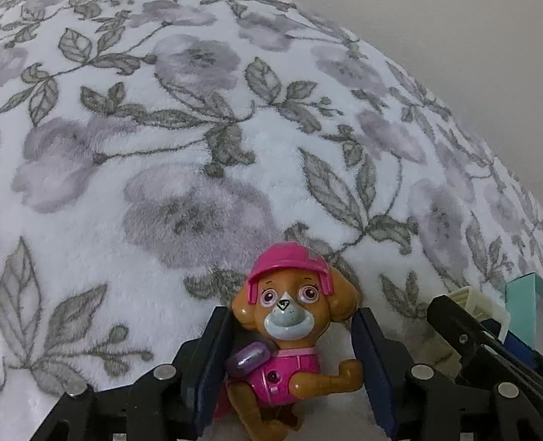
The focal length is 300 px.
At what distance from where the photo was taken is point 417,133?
9.46 inches

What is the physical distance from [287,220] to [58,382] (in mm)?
133

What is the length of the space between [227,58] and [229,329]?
0.605 ft

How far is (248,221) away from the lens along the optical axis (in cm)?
14.7

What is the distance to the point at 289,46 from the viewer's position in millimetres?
232

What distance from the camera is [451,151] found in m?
0.252

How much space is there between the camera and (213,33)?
20.8cm

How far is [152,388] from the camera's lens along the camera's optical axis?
0.066m

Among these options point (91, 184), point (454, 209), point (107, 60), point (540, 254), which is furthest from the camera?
point (540, 254)

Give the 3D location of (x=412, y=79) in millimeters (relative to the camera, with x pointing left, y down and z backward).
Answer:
(-156, -163, -291)

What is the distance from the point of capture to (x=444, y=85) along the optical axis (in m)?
0.302

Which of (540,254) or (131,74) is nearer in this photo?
(131,74)

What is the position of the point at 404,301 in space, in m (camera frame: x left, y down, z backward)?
(-0.076, 0.046, -0.158)

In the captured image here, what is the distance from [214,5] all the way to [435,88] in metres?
0.270

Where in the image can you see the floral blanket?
(143, 145)

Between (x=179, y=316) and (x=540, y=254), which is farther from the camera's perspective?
(x=540, y=254)

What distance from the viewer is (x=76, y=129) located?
0.443 ft

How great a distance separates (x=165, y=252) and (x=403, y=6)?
13.80 inches
